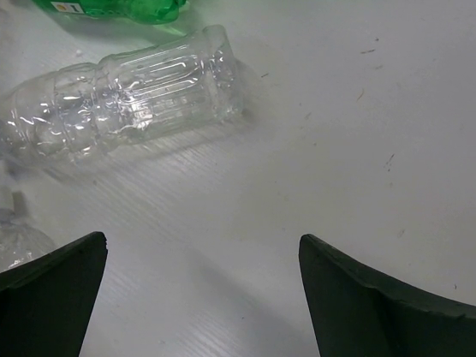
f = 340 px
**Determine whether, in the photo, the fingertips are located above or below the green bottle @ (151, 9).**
below

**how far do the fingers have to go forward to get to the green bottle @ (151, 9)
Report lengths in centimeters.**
about 17.4 centimeters

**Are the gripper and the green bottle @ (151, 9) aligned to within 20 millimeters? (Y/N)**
N

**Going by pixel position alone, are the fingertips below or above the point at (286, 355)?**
above

